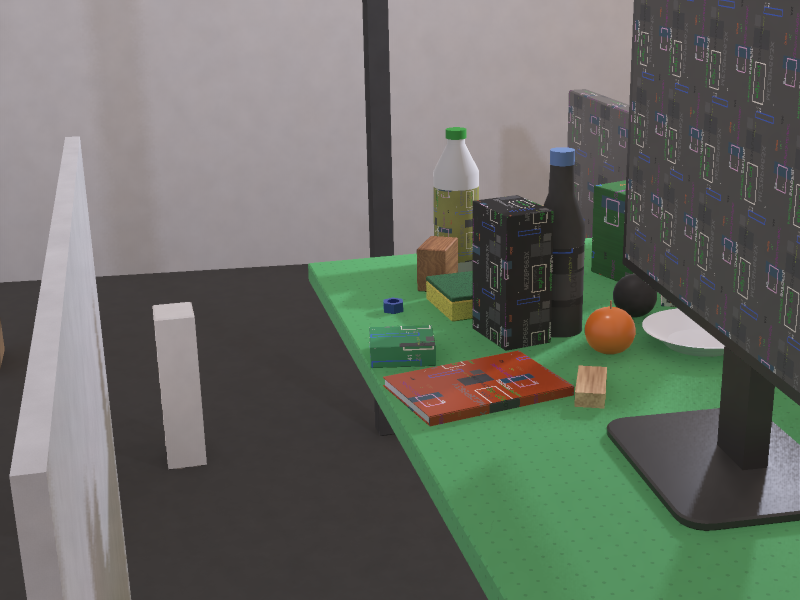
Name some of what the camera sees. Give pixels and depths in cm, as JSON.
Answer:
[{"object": "box", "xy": [402, 346], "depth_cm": 135.3}, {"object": "book", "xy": [476, 387], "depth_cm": 127.1}]

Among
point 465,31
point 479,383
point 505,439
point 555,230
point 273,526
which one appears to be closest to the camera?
point 505,439

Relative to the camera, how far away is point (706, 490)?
1.041 metres

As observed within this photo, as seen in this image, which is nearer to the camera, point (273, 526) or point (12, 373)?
point (273, 526)

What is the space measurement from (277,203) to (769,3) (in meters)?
4.034

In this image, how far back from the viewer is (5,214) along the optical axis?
4.743m

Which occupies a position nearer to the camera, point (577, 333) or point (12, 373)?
point (577, 333)

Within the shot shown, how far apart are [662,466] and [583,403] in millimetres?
168

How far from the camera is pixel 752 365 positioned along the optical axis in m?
1.019

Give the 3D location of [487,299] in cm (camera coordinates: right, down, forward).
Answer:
(10.8, -0.1, 142.7)

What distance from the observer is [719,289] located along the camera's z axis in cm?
107.2

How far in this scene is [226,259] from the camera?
4932 millimetres

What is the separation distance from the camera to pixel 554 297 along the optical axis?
1427 mm

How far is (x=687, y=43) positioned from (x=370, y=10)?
1.958 metres

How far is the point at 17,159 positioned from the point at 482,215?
369.5cm

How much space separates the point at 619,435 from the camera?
1152mm

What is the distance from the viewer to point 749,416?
41.70 inches

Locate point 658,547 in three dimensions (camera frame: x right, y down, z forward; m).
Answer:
(0.217, 0.208, 0.970)
